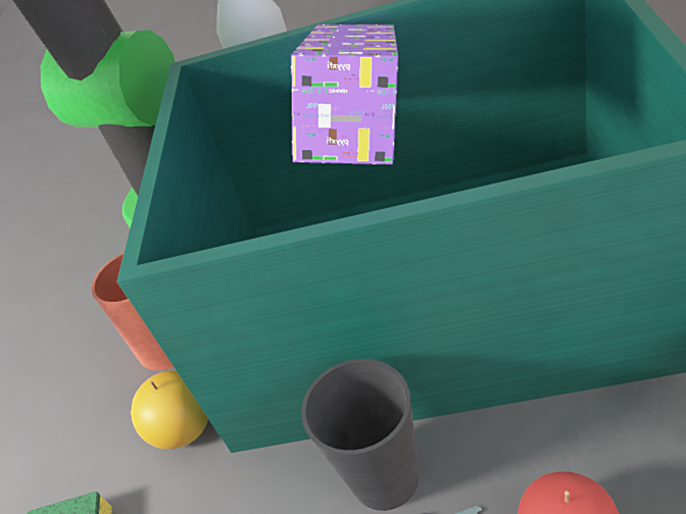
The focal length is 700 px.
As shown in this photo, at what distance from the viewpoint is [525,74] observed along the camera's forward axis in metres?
0.694

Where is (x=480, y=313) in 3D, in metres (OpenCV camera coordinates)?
(0.096, 0.040, 0.496)

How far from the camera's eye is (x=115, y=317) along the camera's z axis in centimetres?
63.9

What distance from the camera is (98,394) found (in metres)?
0.688

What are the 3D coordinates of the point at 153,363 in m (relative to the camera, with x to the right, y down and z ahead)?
(-0.188, 0.106, 0.684)

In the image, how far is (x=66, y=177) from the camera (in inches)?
39.60

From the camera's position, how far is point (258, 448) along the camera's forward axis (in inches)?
23.58

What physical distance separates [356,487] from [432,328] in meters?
0.128

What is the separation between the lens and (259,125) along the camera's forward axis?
713 mm

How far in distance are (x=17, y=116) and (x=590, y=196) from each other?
1.072 m

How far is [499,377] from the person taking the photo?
549mm

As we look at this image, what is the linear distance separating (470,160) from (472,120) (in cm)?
5.0

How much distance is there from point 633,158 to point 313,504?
0.345 m

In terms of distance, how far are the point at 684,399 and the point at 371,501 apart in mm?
250

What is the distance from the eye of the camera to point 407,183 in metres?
0.776

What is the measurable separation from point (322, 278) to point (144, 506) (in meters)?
0.278

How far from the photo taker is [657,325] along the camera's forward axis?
51.6cm

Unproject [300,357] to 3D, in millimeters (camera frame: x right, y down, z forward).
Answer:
(-32, 75, 518)
